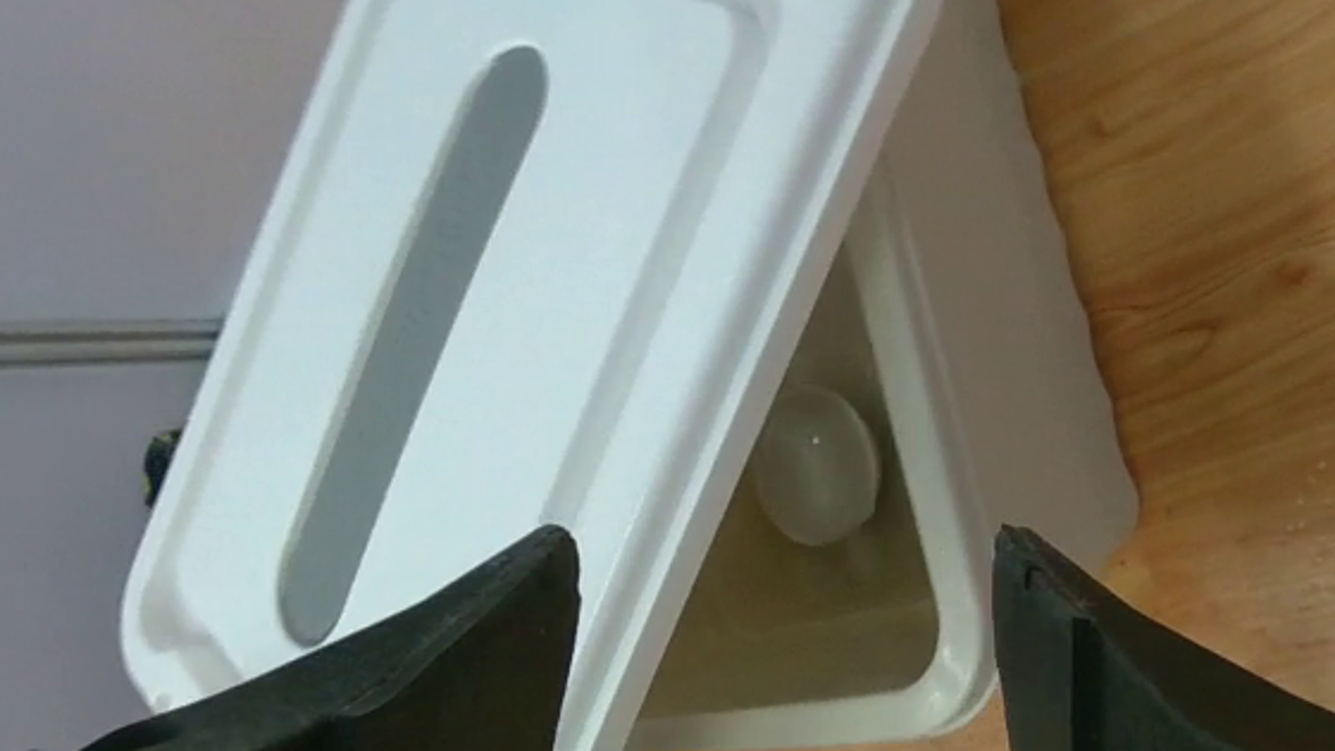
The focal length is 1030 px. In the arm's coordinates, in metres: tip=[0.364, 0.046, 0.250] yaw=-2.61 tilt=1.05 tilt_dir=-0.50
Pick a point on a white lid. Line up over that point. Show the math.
White lid: at (642, 15)
Going straight down, the gripper lands at: (1293, 465)
Error right in the picture ≈ -0.090 m
Error up in the picture ≈ 0.111 m
Picture right, in the arm's axes = (cos(yaw), sin(yaw)) = (cos(-2.61), sin(-2.61)) = (-0.862, -0.507)
Picture up, in the arm's axes = (-sin(yaw), cos(yaw)) = (0.507, -0.862)
Move = error right × picture right + error up × picture up = -0.090 × (-0.862, -0.507) + 0.111 × (0.507, -0.862) = (0.134, -0.050) m
Target = tip + move = (0.364, 0.046) + (0.134, -0.050) = (0.498, -0.004) m
Distance to move = √(0.134² + (-0.050)²) = 0.143 m
Lined up already (within 0.02 m)? 0.143 ≥ 0.02, so no
